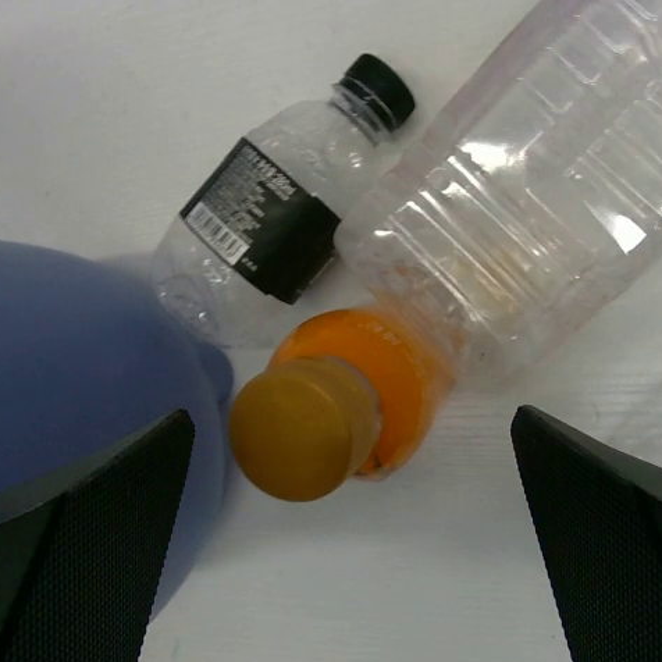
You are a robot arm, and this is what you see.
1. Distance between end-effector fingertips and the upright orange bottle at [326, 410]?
0.3 in
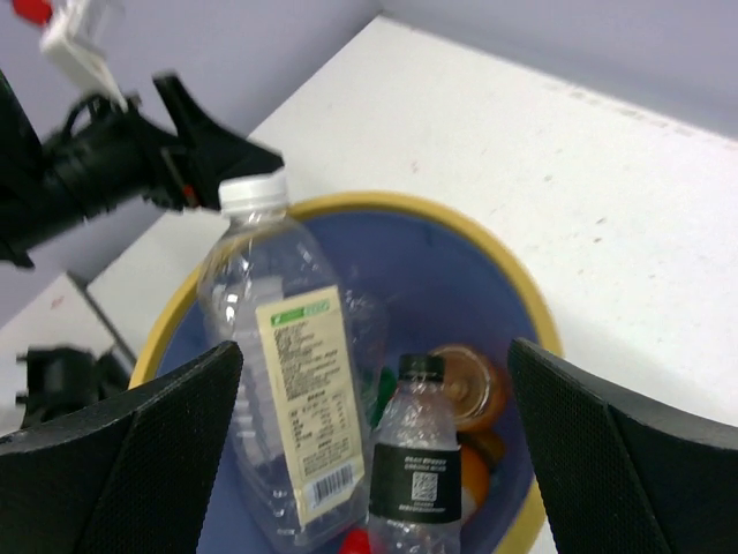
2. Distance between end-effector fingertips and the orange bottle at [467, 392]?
8.0 in
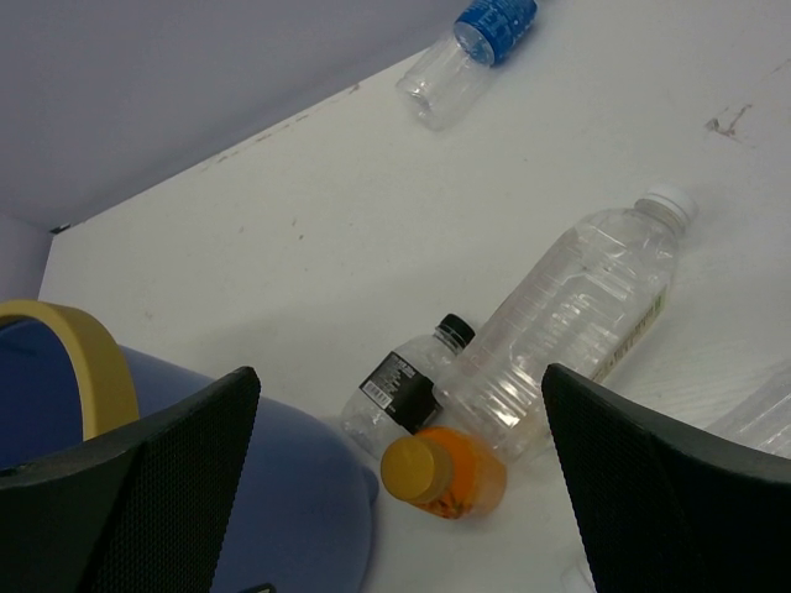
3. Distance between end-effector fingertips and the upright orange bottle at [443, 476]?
7.0 in
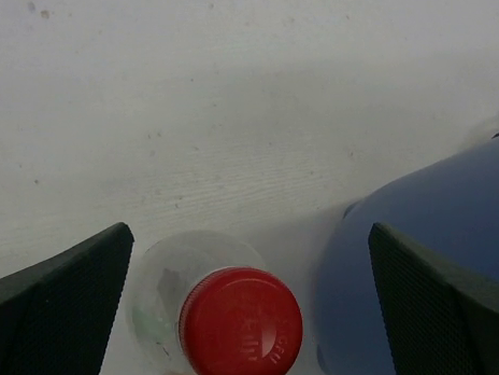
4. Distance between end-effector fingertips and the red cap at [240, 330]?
1.8 in
